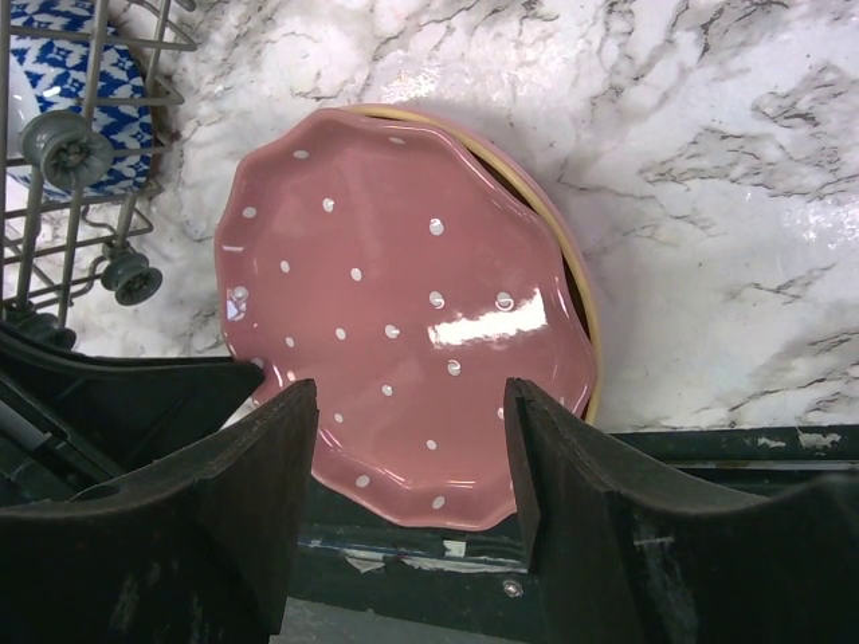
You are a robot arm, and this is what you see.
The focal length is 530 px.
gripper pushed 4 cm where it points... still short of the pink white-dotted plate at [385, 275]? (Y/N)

Y

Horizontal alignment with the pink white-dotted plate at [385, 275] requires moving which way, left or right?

left

